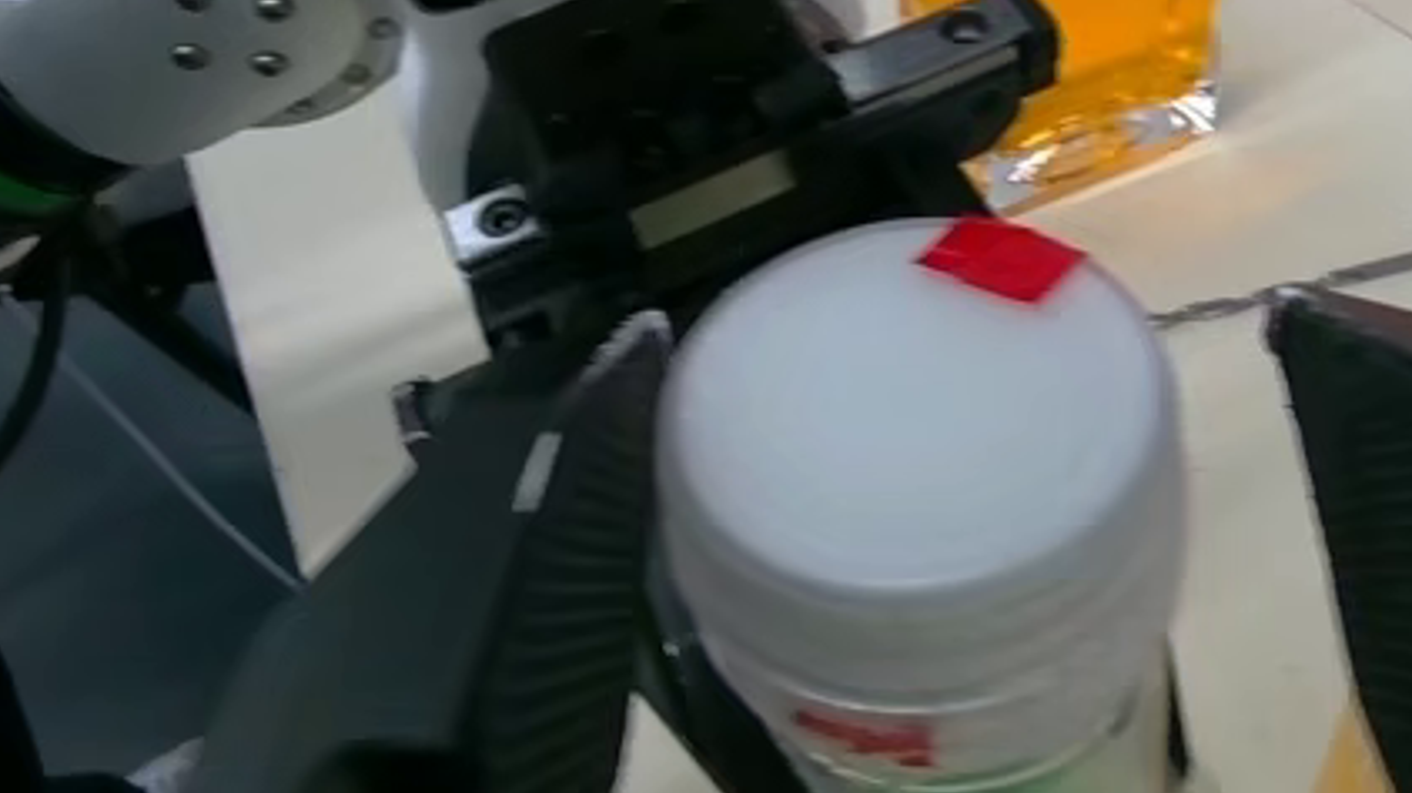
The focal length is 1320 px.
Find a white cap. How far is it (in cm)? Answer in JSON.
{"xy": [925, 510], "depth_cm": 8.6}
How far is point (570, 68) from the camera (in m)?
0.146
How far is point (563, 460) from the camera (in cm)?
7.9
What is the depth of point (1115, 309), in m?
0.096
